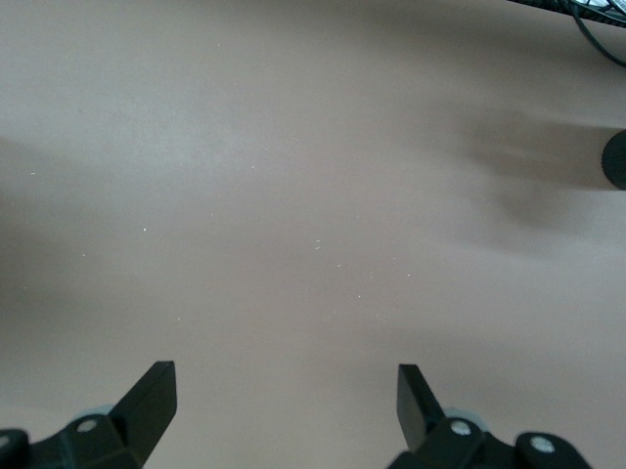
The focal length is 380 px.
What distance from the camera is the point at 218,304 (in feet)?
1.92

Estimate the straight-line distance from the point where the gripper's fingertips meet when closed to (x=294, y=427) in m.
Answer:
0.50

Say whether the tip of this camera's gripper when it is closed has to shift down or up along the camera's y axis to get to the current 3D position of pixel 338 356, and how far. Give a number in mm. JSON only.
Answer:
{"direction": "down", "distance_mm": 129}

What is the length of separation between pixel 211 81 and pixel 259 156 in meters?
0.13

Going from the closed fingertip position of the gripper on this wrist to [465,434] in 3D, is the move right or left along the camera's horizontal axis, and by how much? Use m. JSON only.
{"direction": "right", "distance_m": 0.051}

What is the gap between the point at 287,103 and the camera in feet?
1.88

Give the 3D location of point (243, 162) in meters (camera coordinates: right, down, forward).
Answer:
(-0.110, -0.112, 0.575)

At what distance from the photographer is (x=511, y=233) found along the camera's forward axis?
586mm

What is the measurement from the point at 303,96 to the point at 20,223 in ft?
1.56

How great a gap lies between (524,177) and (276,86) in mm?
407

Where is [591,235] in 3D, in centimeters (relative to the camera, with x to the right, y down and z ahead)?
(43.3, 0.0, 58.8)

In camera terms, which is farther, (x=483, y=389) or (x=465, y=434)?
(x=483, y=389)

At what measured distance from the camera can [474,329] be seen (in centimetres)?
59.3

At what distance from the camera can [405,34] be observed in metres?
0.57

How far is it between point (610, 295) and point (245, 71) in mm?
669

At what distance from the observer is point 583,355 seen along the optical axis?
1.960 ft

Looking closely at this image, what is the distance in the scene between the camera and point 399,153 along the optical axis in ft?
1.90

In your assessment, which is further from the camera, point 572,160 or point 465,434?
point 572,160

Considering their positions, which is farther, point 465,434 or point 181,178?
point 181,178

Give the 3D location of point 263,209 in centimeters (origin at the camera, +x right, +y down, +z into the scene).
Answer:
(-7.9, -4.0, 57.9)

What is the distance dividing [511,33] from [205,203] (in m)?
0.53

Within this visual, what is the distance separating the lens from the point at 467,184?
22.90 inches

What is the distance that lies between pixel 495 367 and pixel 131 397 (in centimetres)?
60.8

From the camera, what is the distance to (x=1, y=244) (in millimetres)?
576

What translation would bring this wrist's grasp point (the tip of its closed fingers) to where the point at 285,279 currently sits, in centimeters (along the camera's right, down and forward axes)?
(-3.6, 0.8, 42.1)
